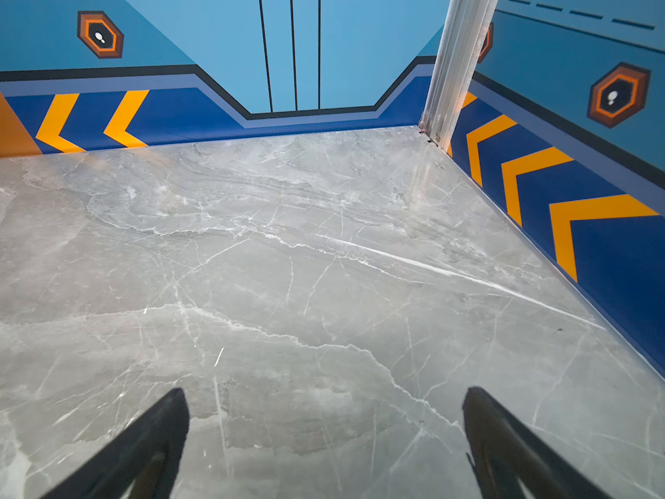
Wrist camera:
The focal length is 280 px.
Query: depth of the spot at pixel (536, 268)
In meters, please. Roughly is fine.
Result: 0.25 meters
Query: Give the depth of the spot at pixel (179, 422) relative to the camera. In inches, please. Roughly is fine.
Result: 4 inches
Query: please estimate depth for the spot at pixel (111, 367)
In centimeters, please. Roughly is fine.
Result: 18 centimeters
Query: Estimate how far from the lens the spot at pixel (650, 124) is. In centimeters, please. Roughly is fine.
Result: 23 centimeters
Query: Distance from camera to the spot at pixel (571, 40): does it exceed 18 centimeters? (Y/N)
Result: Y
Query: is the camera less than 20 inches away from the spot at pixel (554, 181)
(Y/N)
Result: Y
